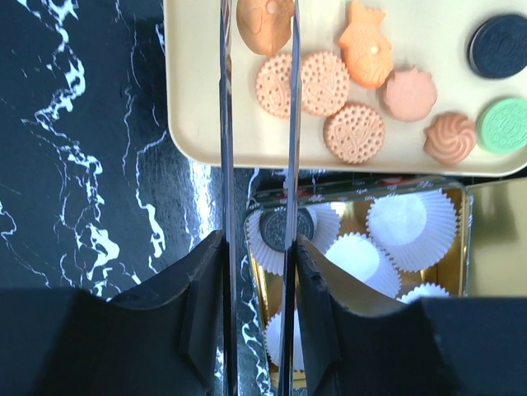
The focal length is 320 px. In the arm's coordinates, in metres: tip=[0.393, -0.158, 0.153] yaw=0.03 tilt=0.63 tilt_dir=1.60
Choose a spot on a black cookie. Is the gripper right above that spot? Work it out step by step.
Black cookie: at (498, 43)
Spot straight below the gripper: (262, 185)
Offset right in the picture: about 0.178 m
Offset up in the picture: about 0.116 m
Picture right, in the arm's axes = (cos(yaw), sin(yaw)) = (cos(0.03), sin(0.03)) = (1.000, 0.030)
Picture up, in the arm's axes = (-sin(yaw), cos(yaw)) = (-0.030, 1.000)
Move = offset right * picture right + offset up * picture up = 0.178 * (1.000, 0.030) + 0.116 * (-0.030, 1.000) = (0.175, 0.121) m
New position = tip + move = (0.393, -0.158) + (0.175, 0.121) = (0.568, -0.037) m
Length of the move = sqrt(0.175^2 + 0.121^2) = 0.213 m
Lined up (within 0.02 m)? 0.213 >= 0.02, so no
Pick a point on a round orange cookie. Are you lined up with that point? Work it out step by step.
Round orange cookie: at (354, 132)
Spot straight below the gripper: (262, 185)
Offset right in the picture: about 0.074 m
Offset up in the picture: about 0.048 m
Picture right, in the arm's axes = (cos(yaw), sin(yaw)) = (cos(0.03), sin(0.03)) = (1.000, 0.030)
Picture up, in the arm's axes = (-sin(yaw), cos(yaw)) = (-0.030, 1.000)
Move = offset right * picture right + offset up * picture up = 0.074 * (1.000, 0.030) + 0.048 * (-0.030, 1.000) = (0.073, 0.050) m
New position = tip + move = (0.393, -0.158) + (0.073, 0.050) = (0.466, -0.108) m
Length of the move = sqrt(0.073^2 + 0.050^2) = 0.088 m
Lined up (within 0.02 m)? 0.088 >= 0.02, so no
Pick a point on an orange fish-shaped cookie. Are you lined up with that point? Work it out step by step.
Orange fish-shaped cookie: at (366, 49)
Spot straight below the gripper: (262, 185)
Offset right in the picture: about 0.077 m
Offset up in the picture: about 0.109 m
Picture right, in the arm's axes = (cos(yaw), sin(yaw)) = (cos(0.03), sin(0.03)) = (1.000, 0.030)
Picture up, in the arm's axes = (-sin(yaw), cos(yaw)) = (-0.030, 1.000)
Move = offset right * picture right + offset up * picture up = 0.077 * (1.000, 0.030) + 0.109 * (-0.030, 1.000) = (0.074, 0.111) m
New position = tip + move = (0.393, -0.158) + (0.074, 0.111) = (0.467, -0.047) m
Length of the move = sqrt(0.074^2 + 0.111^2) = 0.133 m
Lined up (within 0.02 m)? 0.133 >= 0.02, so no
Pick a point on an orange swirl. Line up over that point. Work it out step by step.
Orange swirl: at (453, 135)
Spot straight below the gripper: (262, 185)
Offset right in the picture: about 0.153 m
Offset up in the picture: about 0.046 m
Picture right, in the arm's axes = (cos(yaw), sin(yaw)) = (cos(0.03), sin(0.03)) = (1.000, 0.030)
Picture up, in the arm's axes = (-sin(yaw), cos(yaw)) = (-0.030, 1.000)
Move = offset right * picture right + offset up * picture up = 0.153 * (1.000, 0.030) + 0.046 * (-0.030, 1.000) = (0.152, 0.051) m
New position = tip + move = (0.393, -0.158) + (0.152, 0.051) = (0.545, -0.107) m
Length of the move = sqrt(0.152^2 + 0.051^2) = 0.160 m
Lined up to begin with (within 0.02 m)? 0.160 >= 0.02, so no
